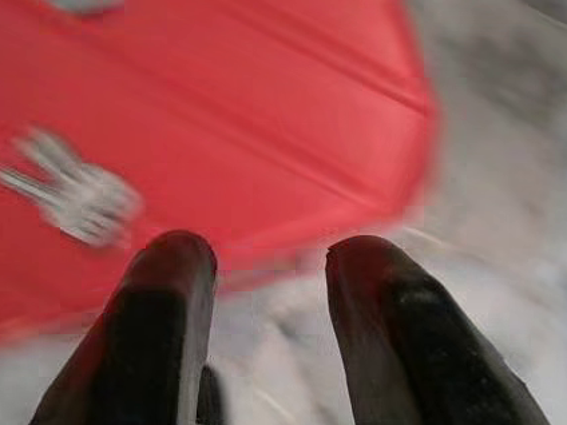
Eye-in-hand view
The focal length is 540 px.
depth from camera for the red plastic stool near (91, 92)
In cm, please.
22.0 cm
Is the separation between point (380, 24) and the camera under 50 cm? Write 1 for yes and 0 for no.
1
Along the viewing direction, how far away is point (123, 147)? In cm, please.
22.0 cm
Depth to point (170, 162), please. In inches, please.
8.7 in
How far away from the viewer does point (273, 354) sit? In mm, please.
664 mm
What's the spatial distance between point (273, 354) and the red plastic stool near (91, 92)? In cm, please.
50.2 cm
